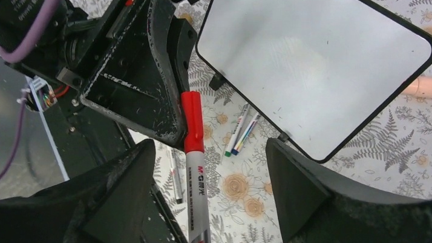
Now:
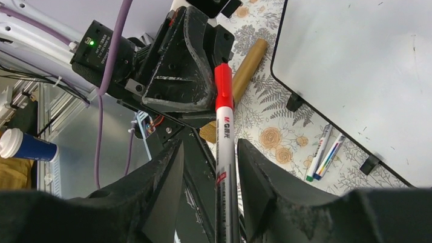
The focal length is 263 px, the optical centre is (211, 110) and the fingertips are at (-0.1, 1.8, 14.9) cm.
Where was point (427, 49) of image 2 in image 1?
[337, 44]
